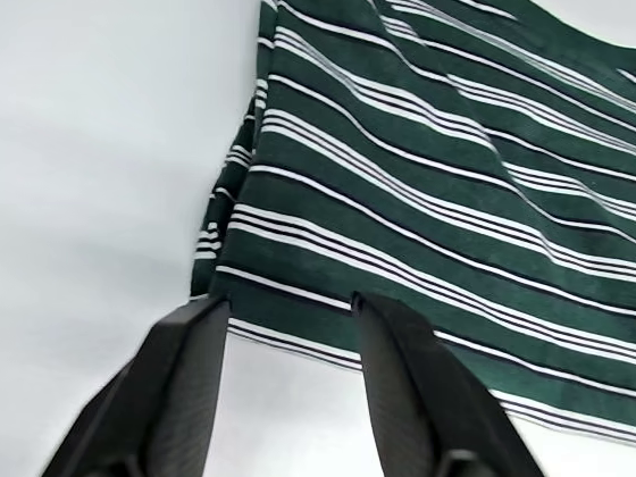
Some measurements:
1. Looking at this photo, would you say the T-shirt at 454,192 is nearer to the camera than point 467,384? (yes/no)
no
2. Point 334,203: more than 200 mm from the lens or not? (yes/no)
no
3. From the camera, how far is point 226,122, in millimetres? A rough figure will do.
roughly 149 mm
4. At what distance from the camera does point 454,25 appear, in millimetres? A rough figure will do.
roughly 197 mm
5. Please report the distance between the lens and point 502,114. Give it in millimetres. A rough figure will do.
roughly 195 mm
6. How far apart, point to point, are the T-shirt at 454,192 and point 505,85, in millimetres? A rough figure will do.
roughly 79 mm
